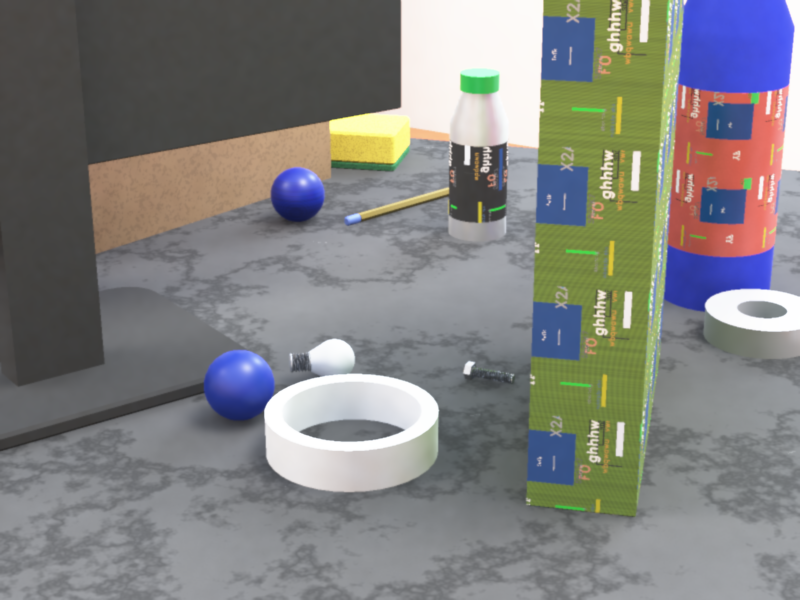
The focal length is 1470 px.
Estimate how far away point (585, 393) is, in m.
0.715
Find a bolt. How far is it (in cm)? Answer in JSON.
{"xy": [486, 374], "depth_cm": 88.1}
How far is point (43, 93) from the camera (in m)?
0.811
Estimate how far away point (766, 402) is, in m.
0.857
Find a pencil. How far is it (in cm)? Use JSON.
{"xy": [396, 207], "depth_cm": 118.6}
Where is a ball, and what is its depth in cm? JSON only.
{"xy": [297, 194], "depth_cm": 114.1}
